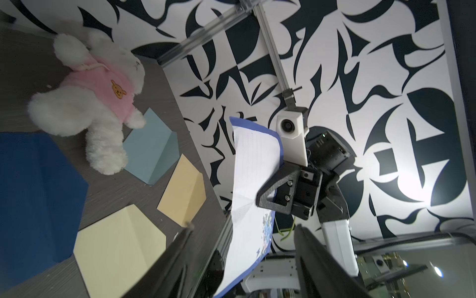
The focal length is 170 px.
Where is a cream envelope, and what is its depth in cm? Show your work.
Location: (184, 197)
Endpoints: (173, 220), (197, 169)
Span in the image = sqrt((197 - 173)^2 + (220 - 169)^2) = 56 px
True span: about 21.0 cm
Depth = focal length * true span / span in the image = 170 * 21.0 / 56 = 63.8 cm
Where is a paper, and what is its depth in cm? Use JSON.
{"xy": [119, 245], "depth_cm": 37.1}
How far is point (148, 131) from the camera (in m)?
0.536
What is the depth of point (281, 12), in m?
0.599
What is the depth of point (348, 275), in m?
0.062
